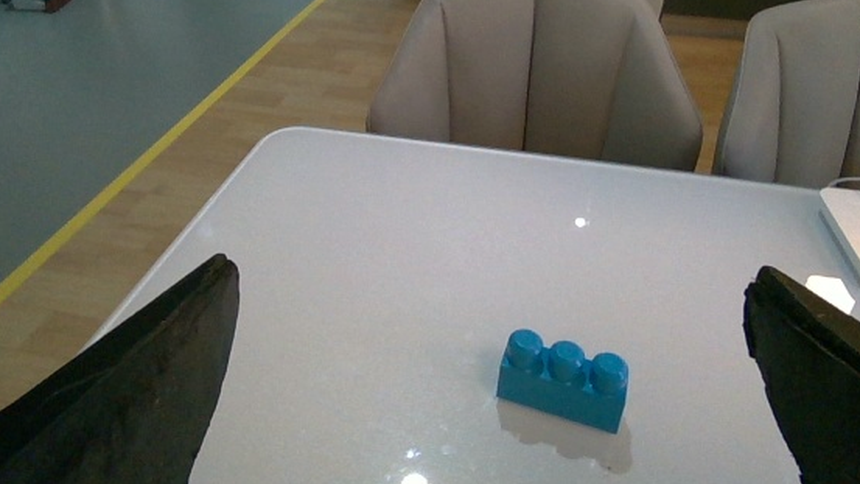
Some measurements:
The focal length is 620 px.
How far ahead of the fingertips is the blue brick near column 546, row 378, measured along the gripper's pointing direction?
23 cm
How far to the side of the end effector does the blue brick near column 546, row 378 lie?
right 8 cm
Which way, up or down in the wrist camera picture, should the jaws move so they point straight at the blue brick near column 546, row 378?
down
